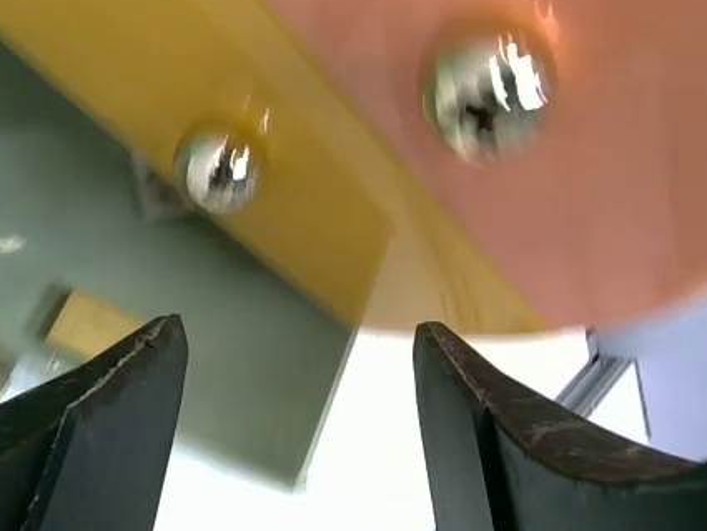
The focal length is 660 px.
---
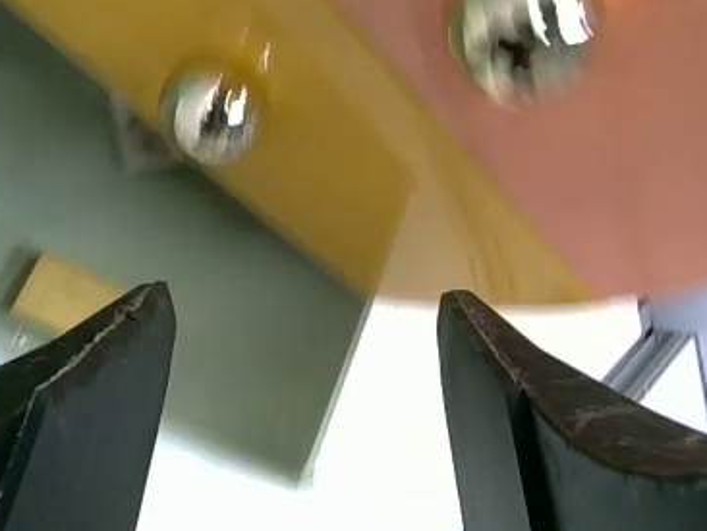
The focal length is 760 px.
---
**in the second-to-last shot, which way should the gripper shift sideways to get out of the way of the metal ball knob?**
right

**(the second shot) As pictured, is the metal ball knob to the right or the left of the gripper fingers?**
left

